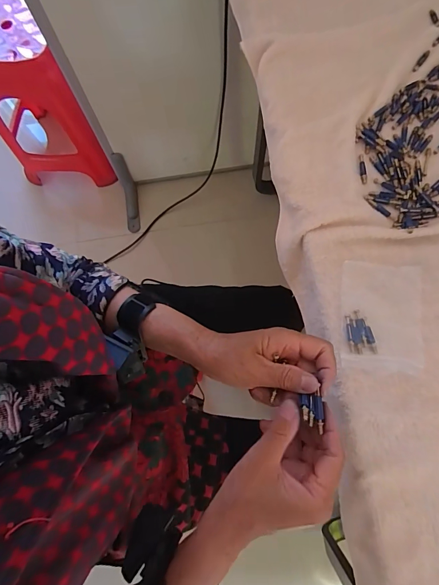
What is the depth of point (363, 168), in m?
0.416
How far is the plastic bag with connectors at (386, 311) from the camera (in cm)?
36.0
